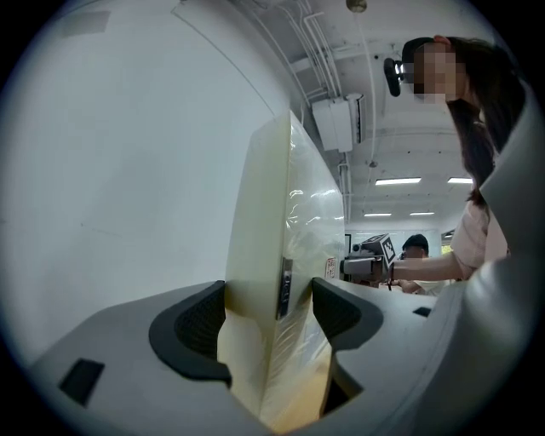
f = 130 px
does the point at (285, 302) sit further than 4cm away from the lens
yes

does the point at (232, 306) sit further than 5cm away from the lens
yes

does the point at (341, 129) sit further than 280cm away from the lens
no

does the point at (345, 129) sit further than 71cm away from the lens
yes

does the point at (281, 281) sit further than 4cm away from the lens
yes

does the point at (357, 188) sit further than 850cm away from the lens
no

